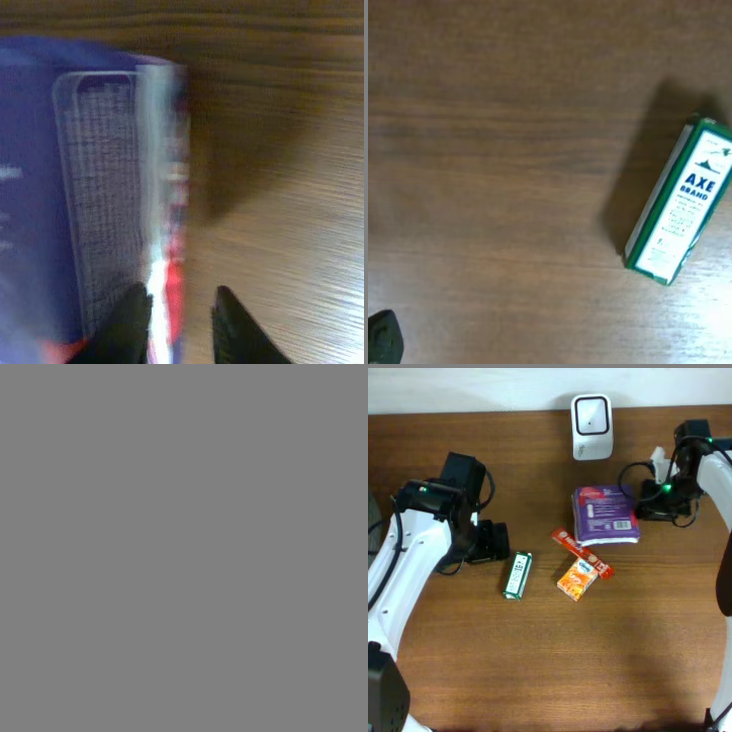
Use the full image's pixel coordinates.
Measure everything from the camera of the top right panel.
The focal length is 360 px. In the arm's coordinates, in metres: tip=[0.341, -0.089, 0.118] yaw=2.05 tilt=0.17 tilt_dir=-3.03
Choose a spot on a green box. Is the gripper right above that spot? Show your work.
Green box: at (687, 200)
Going straight down, the gripper lands at: (567, 193)
Gap right in the picture ≈ 0.064 m
Gap up in the picture ≈ 0.004 m
Picture right, in the arm's axes = (cos(yaw), sin(yaw)) = (cos(2.05), sin(2.05)) = (-0.461, 0.887)
Picture up, in the arm's axes = (-sin(yaw), cos(yaw)) = (-0.887, -0.461)
Move = gap right × picture right + gap up × picture up = 0.064 × (-0.461, 0.887) + 0.004 × (-0.887, -0.461) = (-0.033, 0.055) m
Target = tip + move = (0.341, -0.089) + (-0.033, 0.055) = (0.308, -0.034) m
Distance to move = √((-0.033)² + 0.055²) = 0.064 m
Lined up (within 0.02 m)? 0.064 ≥ 0.02, so no
